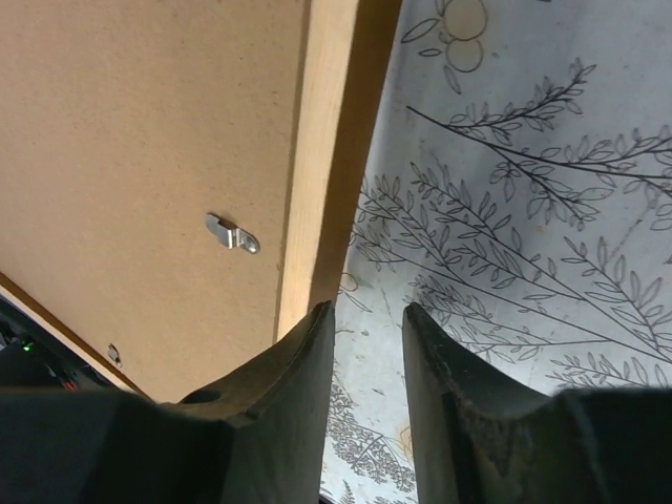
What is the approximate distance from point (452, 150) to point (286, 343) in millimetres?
64

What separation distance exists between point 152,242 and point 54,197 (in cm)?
8.0

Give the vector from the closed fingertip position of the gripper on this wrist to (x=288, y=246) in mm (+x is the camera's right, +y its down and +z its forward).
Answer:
(-27, -22, 12)

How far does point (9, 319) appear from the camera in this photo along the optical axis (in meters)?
0.443

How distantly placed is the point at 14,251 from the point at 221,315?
0.209 meters

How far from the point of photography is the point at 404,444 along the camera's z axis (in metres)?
0.196

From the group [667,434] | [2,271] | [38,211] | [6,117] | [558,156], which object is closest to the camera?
[667,434]

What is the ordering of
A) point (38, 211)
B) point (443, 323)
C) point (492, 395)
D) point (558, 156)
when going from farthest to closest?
point (38, 211), point (443, 323), point (558, 156), point (492, 395)

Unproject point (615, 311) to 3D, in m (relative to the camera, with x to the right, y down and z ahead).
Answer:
(0.072, 0.015, 0.112)

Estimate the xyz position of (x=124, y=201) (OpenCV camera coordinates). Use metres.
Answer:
(-0.096, -0.023, 0.214)

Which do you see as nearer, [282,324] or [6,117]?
[282,324]

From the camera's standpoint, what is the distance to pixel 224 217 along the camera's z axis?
0.176m

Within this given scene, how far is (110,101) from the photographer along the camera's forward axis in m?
0.180

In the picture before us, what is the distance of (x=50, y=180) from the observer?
0.805 ft

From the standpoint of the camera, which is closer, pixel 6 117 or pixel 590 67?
pixel 590 67

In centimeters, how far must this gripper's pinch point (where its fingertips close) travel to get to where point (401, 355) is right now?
3.1

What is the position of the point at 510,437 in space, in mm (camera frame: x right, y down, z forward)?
(17, 18, 43)

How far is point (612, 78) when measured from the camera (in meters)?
0.088

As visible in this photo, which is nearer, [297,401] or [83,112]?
[297,401]

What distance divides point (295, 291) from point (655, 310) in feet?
0.361

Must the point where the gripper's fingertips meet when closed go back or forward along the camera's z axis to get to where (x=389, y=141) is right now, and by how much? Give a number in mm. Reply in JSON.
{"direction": "back", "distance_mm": 23}

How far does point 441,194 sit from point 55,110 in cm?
18.1

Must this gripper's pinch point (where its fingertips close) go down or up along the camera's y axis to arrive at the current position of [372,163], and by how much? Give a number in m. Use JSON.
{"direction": "up", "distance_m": 0.046}

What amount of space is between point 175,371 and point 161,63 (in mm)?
184

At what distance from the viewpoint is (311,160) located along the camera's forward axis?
13.2cm

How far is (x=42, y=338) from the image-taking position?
42.2 centimetres

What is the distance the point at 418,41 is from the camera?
4.22 inches
